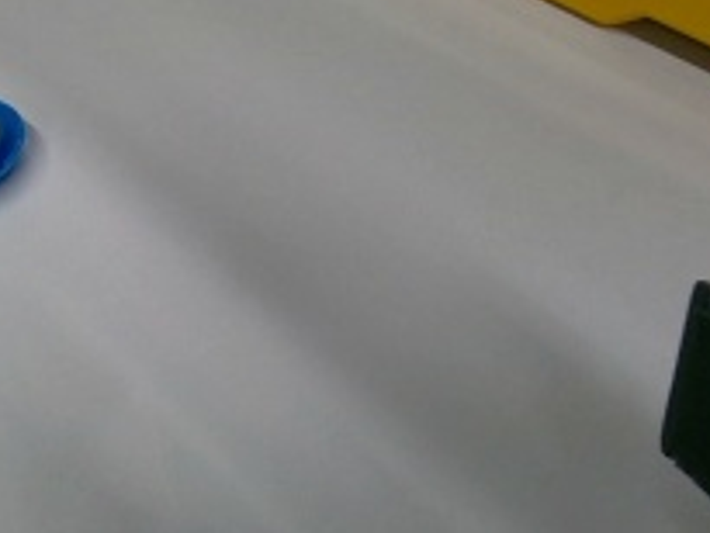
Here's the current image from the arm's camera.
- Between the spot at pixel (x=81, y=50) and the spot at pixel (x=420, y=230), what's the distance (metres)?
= 0.100
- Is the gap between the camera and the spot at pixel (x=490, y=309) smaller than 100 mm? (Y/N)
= N
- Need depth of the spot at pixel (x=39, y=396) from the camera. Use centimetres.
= 13.5
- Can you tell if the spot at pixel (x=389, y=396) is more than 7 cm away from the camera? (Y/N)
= Y
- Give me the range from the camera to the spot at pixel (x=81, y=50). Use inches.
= 7.3
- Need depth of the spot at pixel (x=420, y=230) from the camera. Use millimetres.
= 167
